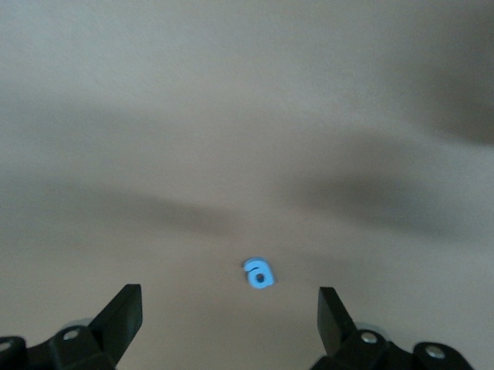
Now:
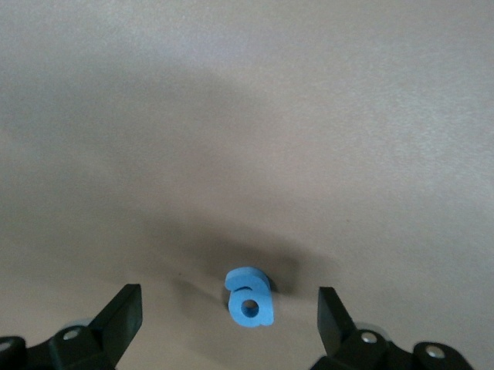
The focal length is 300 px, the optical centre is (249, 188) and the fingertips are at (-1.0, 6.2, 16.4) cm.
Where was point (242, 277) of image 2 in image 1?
[253, 263]
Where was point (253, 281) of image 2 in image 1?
[260, 264]
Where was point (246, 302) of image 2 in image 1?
[257, 275]
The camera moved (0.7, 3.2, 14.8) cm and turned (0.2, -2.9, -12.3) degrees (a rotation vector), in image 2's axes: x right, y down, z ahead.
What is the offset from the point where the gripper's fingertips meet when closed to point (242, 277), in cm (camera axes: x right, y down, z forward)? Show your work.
Match in image 1: (253, 263)
Lens distortion: small
With the camera's turn undone = (253, 263) rotated by (-0.2, 2.9, 12.3) degrees = (252, 265)
Parallax in y = 265 - 277 = -12 px
Pixels from centre = 265 - 188 = 77 px
Depth = (focal length * move down - pixels from centre * move ahead) / parallax = (300 * 3.2 - 77 * 14.8) / (-12) = (960 - 1139.6) / (-12) = -179.6 / (-12) = 15.0 cm
Right of the camera = (x - centre x) * depth / focal length = (242 - 249) * 15.0 / 300 = -0.3 cm
Down from the camera = (y - centre y) * depth / focal length = (277 - 188) * 15.0 / 300 = 4.5 cm
From the fingertips = (right, down, depth) - fingertips = (-0.3, 4.5, 15.0) - (-1.0, 6.2, 16.4) = (0.7, -1.7, -1.4) cm
If I closed now, would that point be between the fingertips? no
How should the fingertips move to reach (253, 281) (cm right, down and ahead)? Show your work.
Match in image 1: (260, 264)
Lens distortion: small
With the camera's turn undone = (260, 264) rotated by (-0.2, 2.9, 12.3) degrees = (259, 267)
Parallax in y = 267 - 281 = -14 px
Pixels from centre = 267 - 188 = 79 px
Depth = (focal length * move down - pixels from centre * move ahead) / parallax = (300 * 3.2 - 79 * 14.8) / (-14) = (960 - 1169.2) / (-14) = -209.2 / (-14) = 14.9 cm
Right of the camera = (x - centre x) * depth / focal length = (253 - 249) * 14.9 / 300 = 0.2 cm
Down from the camera = (y - centre y) * depth / focal length = (281 - 188) * 14.9 / 300 = 4.6 cm
From the fingertips = (right, down, depth) - fingertips = (0.2, 4.6, 14.9) - (-1.0, 6.2, 16.4) = (1.2, -1.6, -1.5) cm
If I closed now, would that point be between the fingertips? maybe
